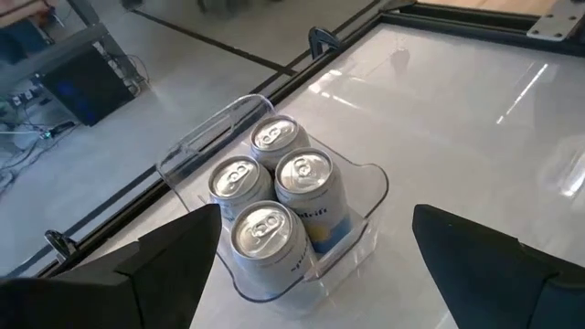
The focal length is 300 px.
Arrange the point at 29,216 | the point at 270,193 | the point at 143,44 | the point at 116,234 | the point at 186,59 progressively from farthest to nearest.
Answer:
1. the point at 143,44
2. the point at 186,59
3. the point at 29,216
4. the point at 116,234
5. the point at 270,193

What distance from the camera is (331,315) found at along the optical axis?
30.9 cm

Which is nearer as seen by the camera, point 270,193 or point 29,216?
point 270,193

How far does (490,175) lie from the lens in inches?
14.29

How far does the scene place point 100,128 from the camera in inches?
96.93

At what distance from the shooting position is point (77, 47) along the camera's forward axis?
7.570 ft

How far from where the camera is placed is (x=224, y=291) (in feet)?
1.168

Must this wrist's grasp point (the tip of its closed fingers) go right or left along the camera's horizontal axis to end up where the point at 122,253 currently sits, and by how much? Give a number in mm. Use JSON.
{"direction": "left", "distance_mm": 49}

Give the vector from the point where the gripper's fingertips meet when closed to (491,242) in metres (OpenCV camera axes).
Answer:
(0.039, 0.000, -0.036)

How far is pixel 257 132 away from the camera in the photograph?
1.136 feet

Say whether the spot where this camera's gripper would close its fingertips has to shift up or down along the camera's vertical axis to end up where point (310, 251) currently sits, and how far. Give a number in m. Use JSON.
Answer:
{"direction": "down", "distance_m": 0.058}

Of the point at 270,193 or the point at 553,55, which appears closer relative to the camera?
the point at 270,193

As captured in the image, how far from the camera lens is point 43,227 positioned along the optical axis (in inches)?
73.07

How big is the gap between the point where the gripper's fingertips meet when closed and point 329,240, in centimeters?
19.6

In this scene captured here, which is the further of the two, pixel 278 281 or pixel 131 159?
pixel 131 159

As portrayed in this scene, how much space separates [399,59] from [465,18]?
0.164 metres

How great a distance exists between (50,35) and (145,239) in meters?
3.290

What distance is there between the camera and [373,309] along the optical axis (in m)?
0.303

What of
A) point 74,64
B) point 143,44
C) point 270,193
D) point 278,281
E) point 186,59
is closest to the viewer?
point 278,281

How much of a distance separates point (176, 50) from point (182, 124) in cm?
134.9

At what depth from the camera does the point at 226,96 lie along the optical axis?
2297 millimetres

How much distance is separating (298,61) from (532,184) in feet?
7.253

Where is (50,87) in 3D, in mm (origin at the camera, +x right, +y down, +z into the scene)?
(-1836, -602, 2204)

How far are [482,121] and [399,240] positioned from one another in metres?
0.224

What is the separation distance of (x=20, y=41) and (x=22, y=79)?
0.333 meters

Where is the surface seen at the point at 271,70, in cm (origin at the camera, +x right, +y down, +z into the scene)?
(-18.9, -77.4, 237.5)

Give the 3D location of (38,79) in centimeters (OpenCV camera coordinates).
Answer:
(-187.6, -64.0, 214.8)
